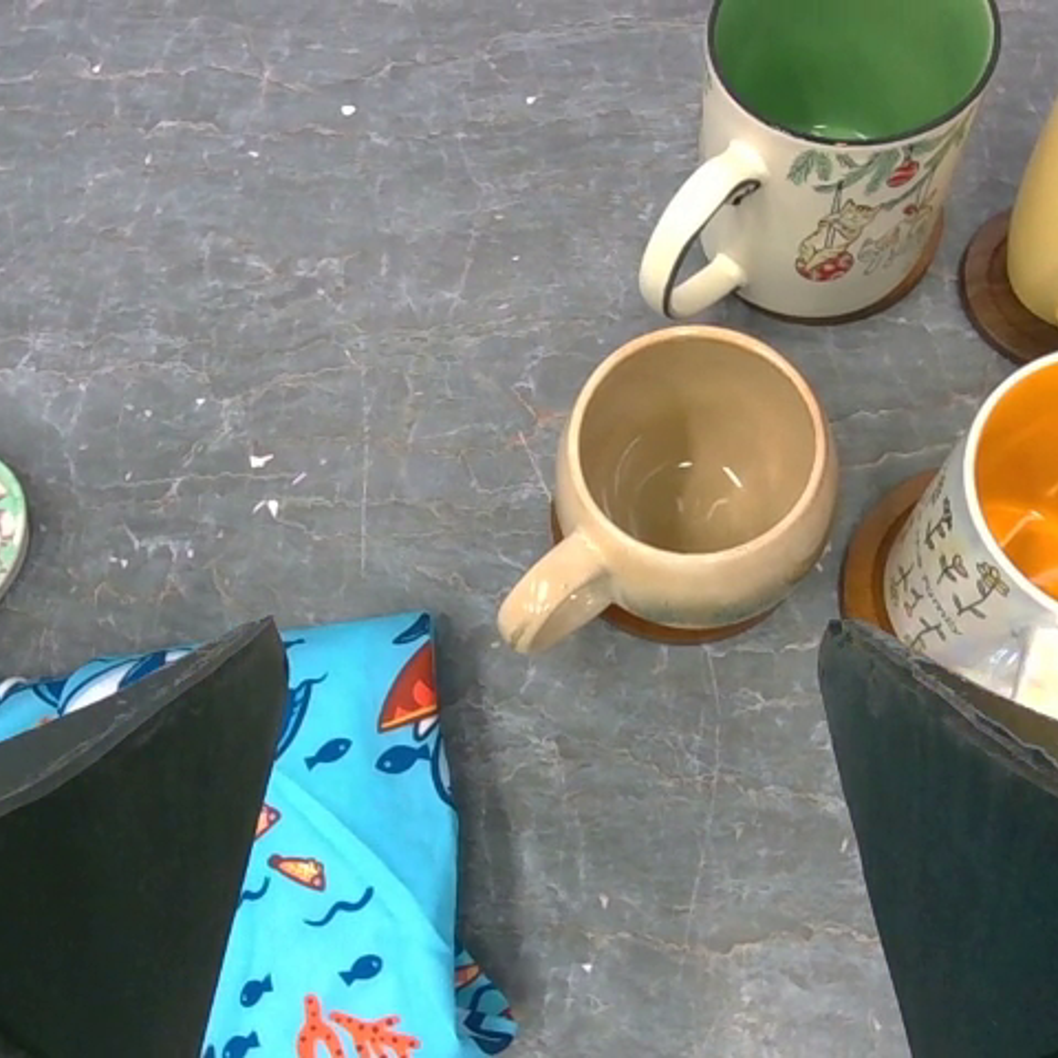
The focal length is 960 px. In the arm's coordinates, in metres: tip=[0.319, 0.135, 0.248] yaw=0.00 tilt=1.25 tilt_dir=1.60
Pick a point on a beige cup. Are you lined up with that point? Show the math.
Beige cup: at (697, 452)
Where the gripper would land if lowered straight down: (622, 792)
Gap right in the image ≈ 0.036 m
Gap up in the image ≈ 0.133 m
Image right, in the arm's axes = (cos(yaw), sin(yaw)) = (cos(0.00), sin(0.00)) = (1.000, 0.000)
Image up, in the arm's axes = (-sin(yaw), cos(yaw)) = (0.000, 1.000)
Move = gap right × image right + gap up × image up = 0.036 × (1.000, 0.000) + 0.133 × (0.000, 1.000) = (0.036, 0.133) m
Target = tip + move = (0.319, 0.135) + (0.036, 0.133) = (0.355, 0.268) m
Distance to move = √(0.036² + 0.133²) = 0.138 m
Lined up (within 0.02 m)? 0.138 ≥ 0.02, so no
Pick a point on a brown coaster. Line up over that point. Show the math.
Brown coaster: at (1015, 331)
Where the gripper would land if lowered straight down: (622, 792)
Gap right in the image ≈ 0.176 m
Gap up in the image ≈ 0.189 m
Image right, in the arm's axes = (cos(yaw), sin(yaw)) = (cos(0.00), sin(0.00)) = (1.000, 0.000)
Image up, in the arm's axes = (-sin(yaw), cos(yaw)) = (0.000, 1.000)
Move = gap right × image right + gap up × image up = 0.176 × (1.000, 0.000) + 0.189 × (0.000, 1.000) = (0.176, 0.189) m
Target = tip + move = (0.319, 0.135) + (0.176, 0.189) = (0.495, 0.324) m
Distance to move = √(0.176² + 0.189²) = 0.258 m
Lined up before the move (within 0.02 m)? 0.258 ≥ 0.02, so no
